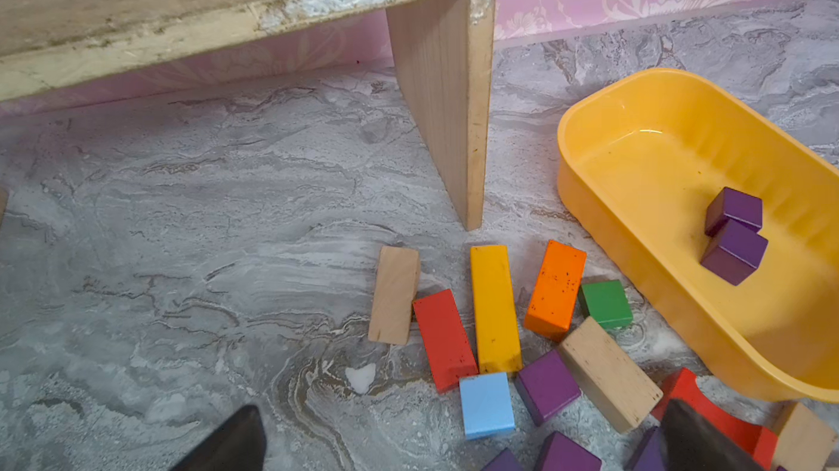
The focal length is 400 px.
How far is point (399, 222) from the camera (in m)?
0.35
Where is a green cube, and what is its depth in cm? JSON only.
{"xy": [605, 304], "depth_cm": 29.2}
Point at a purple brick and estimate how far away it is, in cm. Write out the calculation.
Pixel: (545, 384)
Opposite edges: (523, 401), (570, 373)
Span in pixels = √((570 - 523)² + (401 - 373)²) = 55 px
Actual span ≈ 3.3 cm
Depth = focal length · actual span / span in pixels = 400 · 3.3 / 55 = 24.0 cm
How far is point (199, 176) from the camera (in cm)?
37.9
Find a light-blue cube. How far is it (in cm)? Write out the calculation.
Pixel: (486, 396)
Opposite edges: (462, 409), (511, 401)
Span in pixels = √((511 - 462)² + (409 - 401)²) = 50 px
Actual span ≈ 3.0 cm
Depth = focal length · actual span / span in pixels = 400 · 3.0 / 50 = 24.0 cm
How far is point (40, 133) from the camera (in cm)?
41.2
